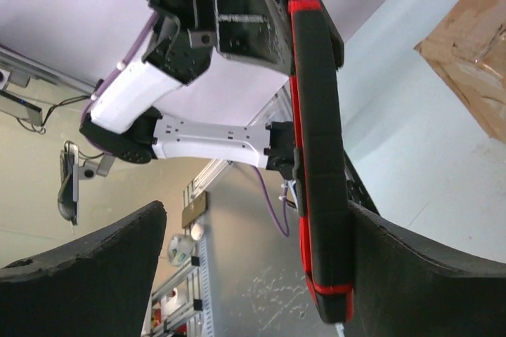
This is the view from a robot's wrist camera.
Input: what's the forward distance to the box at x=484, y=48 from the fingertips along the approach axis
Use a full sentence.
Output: Depth-wise, along the approach, the box at x=484, y=48 lies in front of the fingers by 0.136 meters.
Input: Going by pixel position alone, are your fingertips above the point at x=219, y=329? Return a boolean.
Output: True.
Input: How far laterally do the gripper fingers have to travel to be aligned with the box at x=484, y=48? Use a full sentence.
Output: Relative to the jaws, the side-to-side position of the box at x=484, y=48 is 0.179 meters right.
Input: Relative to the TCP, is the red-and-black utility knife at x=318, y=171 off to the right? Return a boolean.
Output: true
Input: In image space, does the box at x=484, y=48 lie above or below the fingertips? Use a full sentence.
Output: In the 2D image, the box at x=484, y=48 is above the fingertips.
